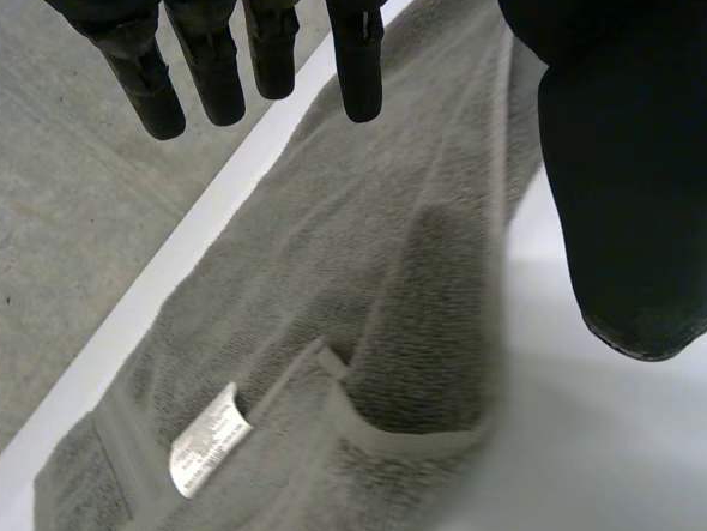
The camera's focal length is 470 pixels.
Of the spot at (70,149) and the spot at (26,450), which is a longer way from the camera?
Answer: the spot at (70,149)
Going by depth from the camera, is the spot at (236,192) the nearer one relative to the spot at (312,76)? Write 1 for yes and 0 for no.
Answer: 1
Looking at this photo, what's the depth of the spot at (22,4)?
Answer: 55.9 centimetres
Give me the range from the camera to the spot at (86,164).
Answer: 60.7 centimetres
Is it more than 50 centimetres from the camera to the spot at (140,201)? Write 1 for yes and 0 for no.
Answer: 1
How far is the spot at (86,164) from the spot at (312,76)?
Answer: 33.0 centimetres
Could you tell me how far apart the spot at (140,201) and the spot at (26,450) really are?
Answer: 32.2 centimetres
